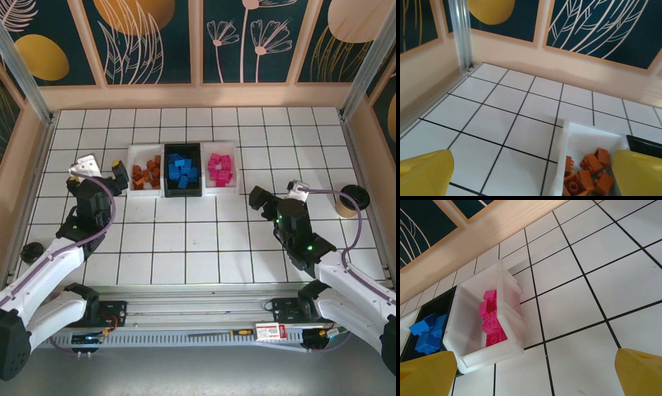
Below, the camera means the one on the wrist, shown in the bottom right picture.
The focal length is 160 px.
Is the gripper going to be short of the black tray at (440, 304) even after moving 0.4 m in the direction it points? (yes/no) No.
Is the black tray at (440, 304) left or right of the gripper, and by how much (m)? Left by 0.216 m.
